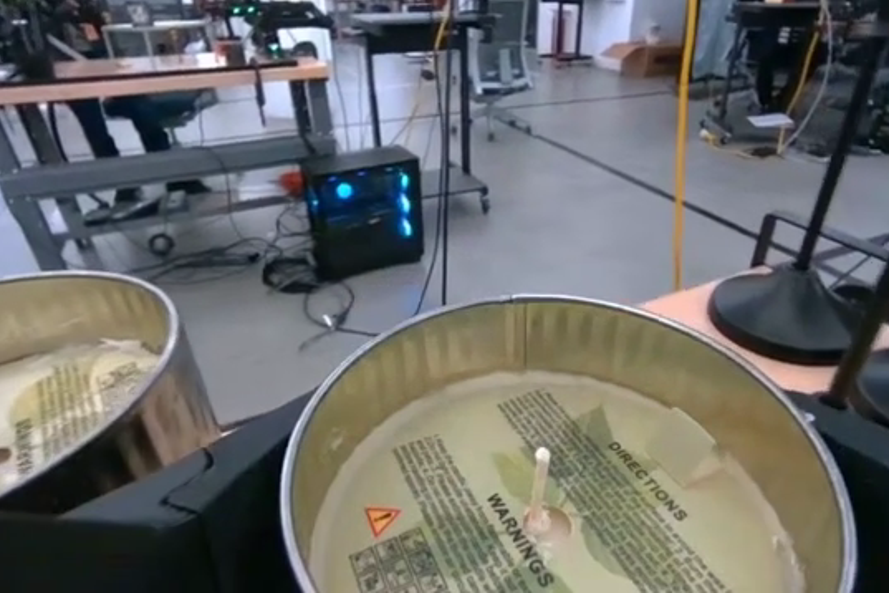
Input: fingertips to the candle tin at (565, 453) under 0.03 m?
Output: Yes.
